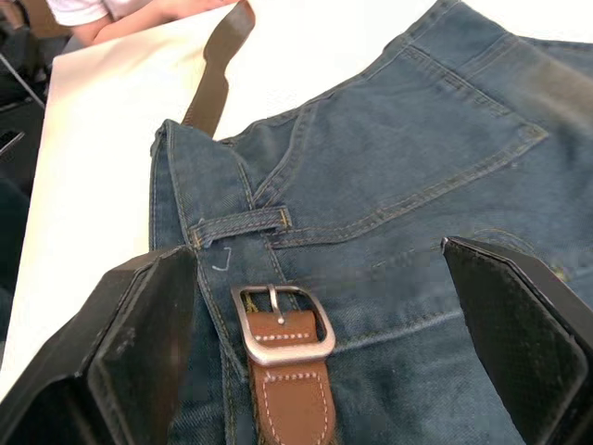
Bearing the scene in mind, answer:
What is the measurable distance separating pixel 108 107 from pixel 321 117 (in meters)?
0.251

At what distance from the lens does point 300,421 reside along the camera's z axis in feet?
0.445

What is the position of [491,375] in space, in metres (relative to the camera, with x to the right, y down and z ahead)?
(0.043, 0.034, 0.080)

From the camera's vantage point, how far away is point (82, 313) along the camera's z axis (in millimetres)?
62

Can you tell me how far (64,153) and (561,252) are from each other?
41.2 centimetres

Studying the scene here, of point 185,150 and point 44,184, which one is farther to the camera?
point 44,184

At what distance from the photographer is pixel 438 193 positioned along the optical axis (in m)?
0.237

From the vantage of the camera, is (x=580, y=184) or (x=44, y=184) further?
(x=44, y=184)

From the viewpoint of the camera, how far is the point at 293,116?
12.22 inches

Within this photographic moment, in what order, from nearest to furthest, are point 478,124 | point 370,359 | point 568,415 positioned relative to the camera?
point 568,415 → point 370,359 → point 478,124

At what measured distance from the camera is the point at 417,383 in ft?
0.534

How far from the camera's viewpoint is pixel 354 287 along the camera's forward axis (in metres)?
0.196

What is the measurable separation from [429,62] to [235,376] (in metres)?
0.302

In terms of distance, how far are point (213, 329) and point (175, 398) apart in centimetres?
10.3

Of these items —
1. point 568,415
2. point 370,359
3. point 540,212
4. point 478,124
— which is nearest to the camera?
point 568,415

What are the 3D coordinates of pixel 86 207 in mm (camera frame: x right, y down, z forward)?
(-171, -12, 296)

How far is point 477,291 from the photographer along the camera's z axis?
0.278 feet

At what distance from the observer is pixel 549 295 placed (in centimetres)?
6.5

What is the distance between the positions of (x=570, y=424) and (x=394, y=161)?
0.218 meters

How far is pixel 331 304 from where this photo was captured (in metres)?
0.191

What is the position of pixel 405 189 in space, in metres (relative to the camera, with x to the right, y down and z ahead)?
(0.073, -0.021, 0.243)

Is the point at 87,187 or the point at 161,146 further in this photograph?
the point at 87,187
